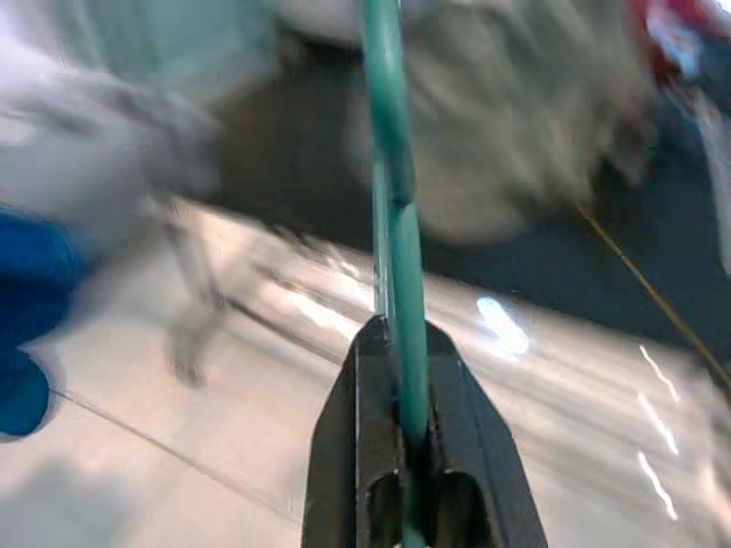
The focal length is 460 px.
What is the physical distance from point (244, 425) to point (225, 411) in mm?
51

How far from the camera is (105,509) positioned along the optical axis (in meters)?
0.80

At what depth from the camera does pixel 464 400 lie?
0.07m

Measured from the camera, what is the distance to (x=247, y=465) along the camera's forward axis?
32.82 inches

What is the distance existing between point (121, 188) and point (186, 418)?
46.4cm

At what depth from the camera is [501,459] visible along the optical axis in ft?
0.22

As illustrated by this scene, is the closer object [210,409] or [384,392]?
[384,392]

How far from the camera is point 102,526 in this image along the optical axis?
78.9cm

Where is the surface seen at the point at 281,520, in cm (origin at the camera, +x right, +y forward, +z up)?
(-14.4, 77.8, -41.9)

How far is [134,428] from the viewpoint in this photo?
0.88 m

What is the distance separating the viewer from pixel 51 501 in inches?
31.98

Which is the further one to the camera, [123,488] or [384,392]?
[123,488]

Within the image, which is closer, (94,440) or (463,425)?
(463,425)

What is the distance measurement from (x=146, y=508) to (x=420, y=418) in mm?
917

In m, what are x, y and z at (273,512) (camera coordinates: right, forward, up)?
(-0.159, 0.785, -0.410)

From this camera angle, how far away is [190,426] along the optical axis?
0.88 metres
